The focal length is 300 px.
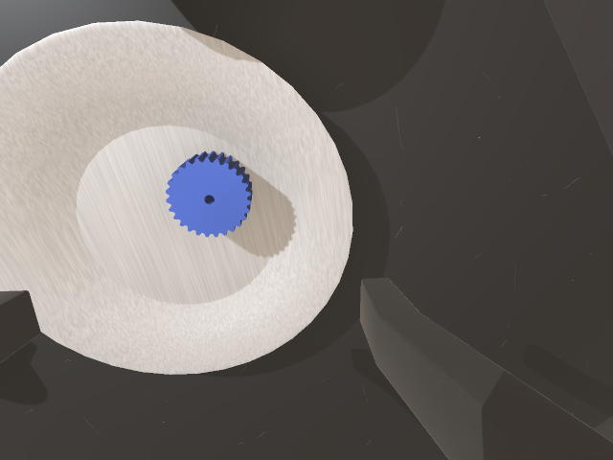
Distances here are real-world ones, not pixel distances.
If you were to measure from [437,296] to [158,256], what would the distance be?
21.4cm

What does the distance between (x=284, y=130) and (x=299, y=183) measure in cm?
3.3

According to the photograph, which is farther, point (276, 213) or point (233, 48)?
point (276, 213)

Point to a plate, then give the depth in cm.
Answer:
(112,217), 18.6 cm

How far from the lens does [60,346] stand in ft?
0.726

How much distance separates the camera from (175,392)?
9.96 inches

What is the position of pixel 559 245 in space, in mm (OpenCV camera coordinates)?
(205, 13, 247)

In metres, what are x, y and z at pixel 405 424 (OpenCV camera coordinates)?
(0.101, 0.198, 0.311)

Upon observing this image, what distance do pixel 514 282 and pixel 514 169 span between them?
100mm

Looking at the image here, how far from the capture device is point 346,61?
17.4 cm

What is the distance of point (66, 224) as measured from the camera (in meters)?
0.182

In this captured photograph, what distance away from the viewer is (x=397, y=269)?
0.235 meters

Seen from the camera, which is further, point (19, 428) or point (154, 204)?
point (19, 428)

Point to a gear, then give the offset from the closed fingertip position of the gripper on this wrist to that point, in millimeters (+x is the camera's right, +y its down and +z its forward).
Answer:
(215,184), offset (-14, -49, 65)

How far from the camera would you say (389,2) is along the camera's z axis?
0.165 meters

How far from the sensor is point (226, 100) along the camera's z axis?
0.530 ft

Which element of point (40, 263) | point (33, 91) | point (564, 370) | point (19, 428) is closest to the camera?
point (33, 91)

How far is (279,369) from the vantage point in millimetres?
258

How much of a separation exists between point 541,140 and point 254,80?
19.6cm
